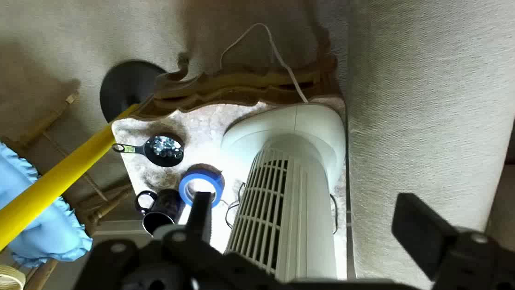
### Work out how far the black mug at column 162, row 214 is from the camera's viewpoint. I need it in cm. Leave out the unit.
86.1

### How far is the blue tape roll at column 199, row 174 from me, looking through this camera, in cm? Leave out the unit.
80.2

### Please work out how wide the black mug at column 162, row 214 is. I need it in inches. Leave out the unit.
4.0

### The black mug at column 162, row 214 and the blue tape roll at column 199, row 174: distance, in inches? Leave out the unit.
6.1

